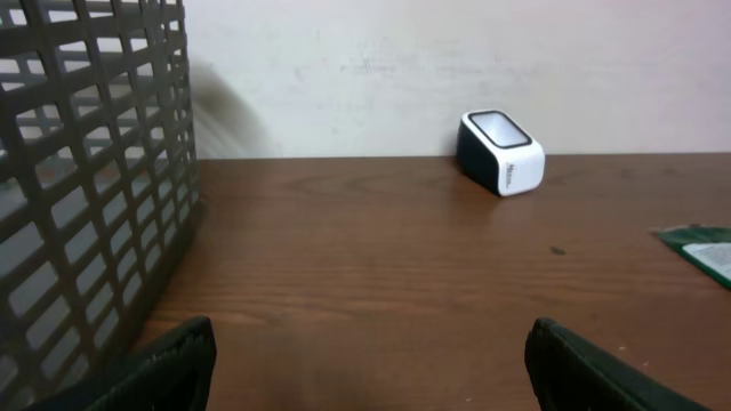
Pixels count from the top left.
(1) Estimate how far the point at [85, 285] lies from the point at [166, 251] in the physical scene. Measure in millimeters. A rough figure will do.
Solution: 119
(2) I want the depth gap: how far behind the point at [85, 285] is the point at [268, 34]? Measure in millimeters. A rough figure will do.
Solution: 309
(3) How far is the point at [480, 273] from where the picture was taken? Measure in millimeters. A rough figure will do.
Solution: 376
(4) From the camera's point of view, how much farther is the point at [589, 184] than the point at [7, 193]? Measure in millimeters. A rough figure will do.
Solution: 409
